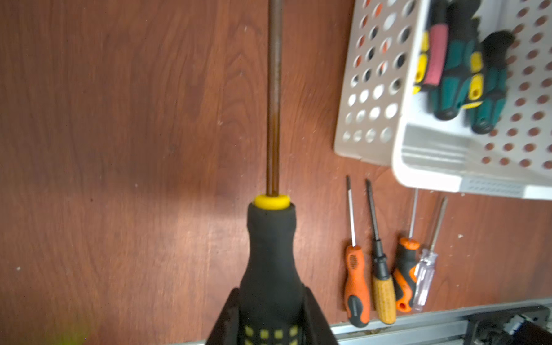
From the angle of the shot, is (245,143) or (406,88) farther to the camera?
(245,143)

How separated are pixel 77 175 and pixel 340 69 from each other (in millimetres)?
232

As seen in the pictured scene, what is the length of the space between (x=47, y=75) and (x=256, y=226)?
179 mm

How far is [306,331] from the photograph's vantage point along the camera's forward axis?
2.55 inches

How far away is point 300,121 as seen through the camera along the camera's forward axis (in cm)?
19.6

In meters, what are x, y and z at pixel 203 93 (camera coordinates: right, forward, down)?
(-0.059, 0.169, -0.059)

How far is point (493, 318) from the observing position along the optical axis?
326 mm

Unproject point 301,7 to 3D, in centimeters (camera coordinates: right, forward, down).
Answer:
(2.1, 18.2, -13.2)

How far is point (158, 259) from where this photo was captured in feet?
0.578

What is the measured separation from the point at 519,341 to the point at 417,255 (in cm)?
24.9

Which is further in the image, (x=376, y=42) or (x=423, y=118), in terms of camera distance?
(x=423, y=118)

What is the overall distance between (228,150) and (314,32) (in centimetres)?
12.4

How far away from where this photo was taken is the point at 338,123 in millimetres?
203

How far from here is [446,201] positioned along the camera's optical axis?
0.264 m

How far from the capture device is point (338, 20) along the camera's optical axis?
193mm

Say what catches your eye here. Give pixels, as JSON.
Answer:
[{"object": "screwdriver", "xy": [271, 251]}]

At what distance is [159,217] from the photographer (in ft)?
0.564
